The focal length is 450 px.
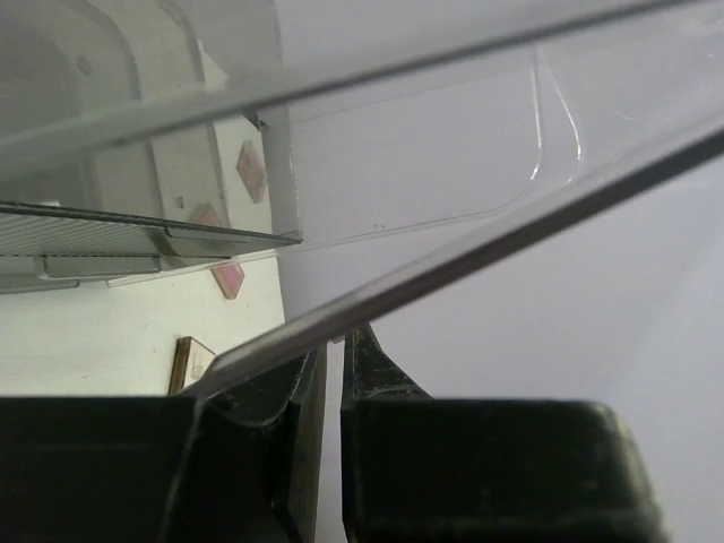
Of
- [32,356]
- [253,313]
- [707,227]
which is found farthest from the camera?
[707,227]

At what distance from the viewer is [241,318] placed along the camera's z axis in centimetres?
54.4

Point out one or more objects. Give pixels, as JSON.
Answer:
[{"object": "clear acrylic box", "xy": [429, 147]}]

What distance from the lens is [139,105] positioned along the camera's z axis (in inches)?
8.20

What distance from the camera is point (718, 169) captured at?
0.651 meters

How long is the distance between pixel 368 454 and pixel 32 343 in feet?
1.002

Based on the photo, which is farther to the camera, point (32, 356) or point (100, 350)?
point (100, 350)

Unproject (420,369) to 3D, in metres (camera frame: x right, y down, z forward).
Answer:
(0.106, 0.150, 0.709)

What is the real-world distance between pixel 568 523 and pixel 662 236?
30.54 inches

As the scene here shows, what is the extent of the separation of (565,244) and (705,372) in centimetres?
26.2

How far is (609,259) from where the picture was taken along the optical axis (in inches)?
26.36

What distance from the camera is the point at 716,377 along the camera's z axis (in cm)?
62.3

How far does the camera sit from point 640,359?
0.645 m

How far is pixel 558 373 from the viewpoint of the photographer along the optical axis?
667 millimetres

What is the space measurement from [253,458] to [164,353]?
1.223 feet

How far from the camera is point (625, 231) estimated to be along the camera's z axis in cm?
66.9

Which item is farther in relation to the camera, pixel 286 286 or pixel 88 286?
pixel 286 286

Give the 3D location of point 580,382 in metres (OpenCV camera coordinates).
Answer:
(0.340, 0.160, 0.659)
